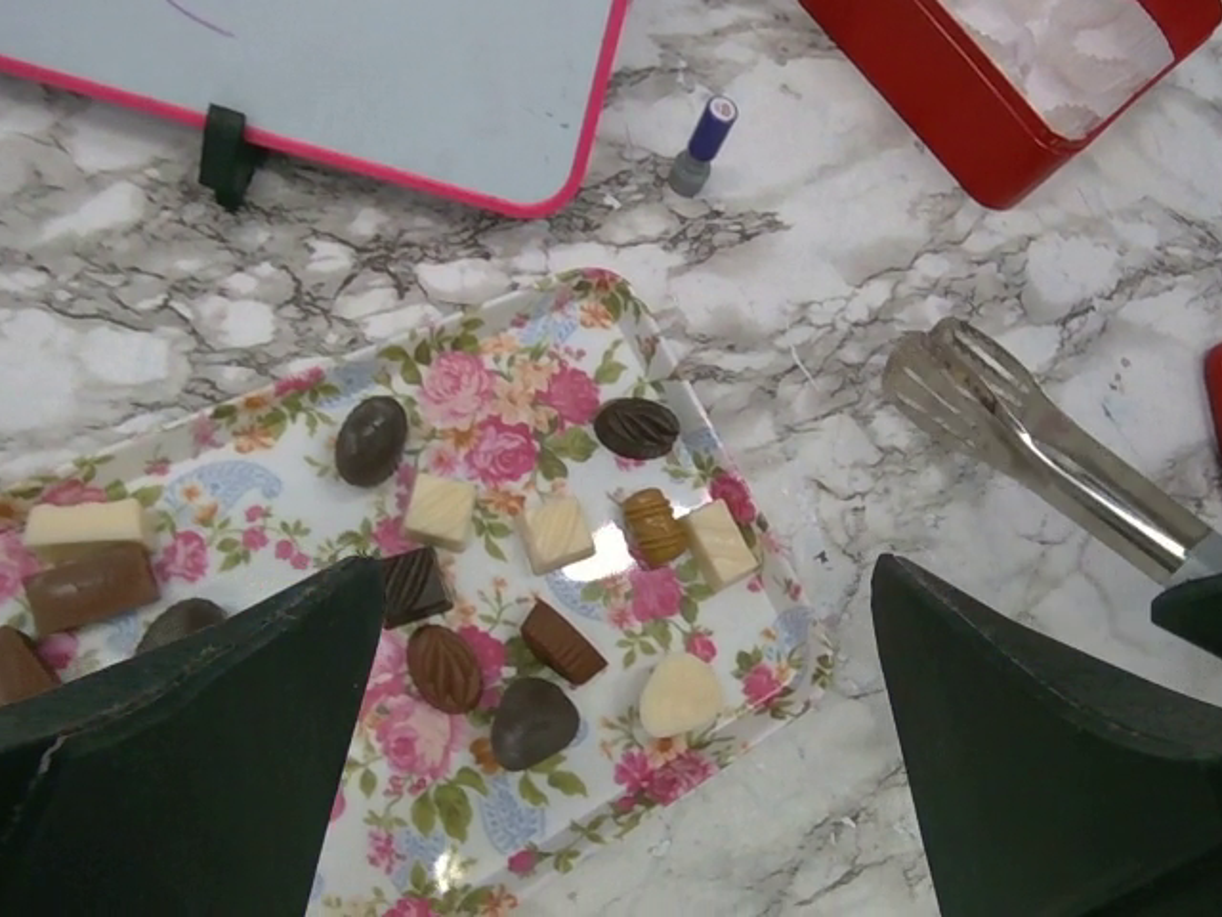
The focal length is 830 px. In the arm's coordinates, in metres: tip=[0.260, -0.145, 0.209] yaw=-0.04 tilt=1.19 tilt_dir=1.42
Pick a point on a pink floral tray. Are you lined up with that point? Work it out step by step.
Pink floral tray: at (451, 830)
Where the gripper would land if lowered vertically: (510, 658)
Error right in the picture ≈ -0.018 m
Error up in the picture ≈ -0.062 m
Picture right, in the arm's axes = (cos(yaw), sin(yaw)) = (cos(-0.04), sin(-0.04)) = (0.999, -0.040)
Picture up, in the arm's axes = (-sin(yaw), cos(yaw)) = (0.040, 0.999)
Move = error right × picture right + error up × picture up = -0.018 × (0.999, -0.040) + (-0.062) × (0.040, 0.999) = (-0.020, -0.061) m
Goal = tip + move = (0.260, -0.145) + (-0.020, -0.061) = (0.240, -0.206) m
Length of the move = √((-0.020)² + (-0.061)²) = 0.064 m
Lined up (within 0.02 m)? 0.064 ≥ 0.02, so no
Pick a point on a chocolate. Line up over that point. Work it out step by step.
Chocolate: at (98, 587)
Where the gripper would land if lowered vertically: (510, 658)
Error right in the picture ≈ -0.142 m
Error up in the picture ≈ 0.019 m
Picture right, in the arm's axes = (cos(yaw), sin(yaw)) = (cos(-0.04), sin(-0.04)) = (0.999, -0.040)
Picture up, in the arm's axes = (-sin(yaw), cos(yaw)) = (0.040, 0.999)
Move = error right × picture right + error up × picture up = -0.142 × (0.999, -0.040) + 0.019 × (0.040, 0.999) = (-0.141, 0.025) m
Goal = tip + move = (0.260, -0.145) + (-0.141, 0.025) = (0.119, -0.120) m
Length of the move = √((-0.141)² + 0.025²) = 0.143 m
Lined up to begin with (within 0.02 m)? 0.143 ≥ 0.02, so no
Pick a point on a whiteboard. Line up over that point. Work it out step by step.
Whiteboard: at (434, 94)
Where the gripper would land if lowered vertically: (510, 658)
Error right in the picture ≈ -0.047 m
Error up in the picture ≈ 0.210 m
Picture right, in the arm's axes = (cos(yaw), sin(yaw)) = (cos(-0.04), sin(-0.04)) = (0.999, -0.040)
Picture up, in the arm's axes = (-sin(yaw), cos(yaw)) = (0.040, 0.999)
Move = error right × picture right + error up × picture up = -0.047 × (0.999, -0.040) + 0.210 × (0.040, 0.999) = (-0.039, 0.212) m
Goal = tip + move = (0.260, -0.145) + (-0.039, 0.212) = (0.221, 0.067) m
Length of the move = √((-0.039)² + 0.212²) = 0.216 m
Lined up to begin with (within 0.02 m)? 0.216 ≥ 0.02, so no
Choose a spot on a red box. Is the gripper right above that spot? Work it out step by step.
Red box: at (902, 39)
Where the gripper would land if lowered vertically: (510, 658)
Error right in the picture ≈ 0.180 m
Error up in the picture ≈ 0.316 m
Picture right, in the arm's axes = (cos(yaw), sin(yaw)) = (cos(-0.04), sin(-0.04)) = (0.999, -0.040)
Picture up, in the arm's axes = (-sin(yaw), cos(yaw)) = (0.040, 0.999)
Move = error right × picture right + error up × picture up = 0.180 × (0.999, -0.040) + 0.316 × (0.040, 0.999) = (0.192, 0.308) m
Goal = tip + move = (0.260, -0.145) + (0.192, 0.308) = (0.452, 0.163) m
Length of the move = √(0.192² + 0.308²) = 0.363 m
Lined up (within 0.02 m)? 0.363 ≥ 0.02, so no
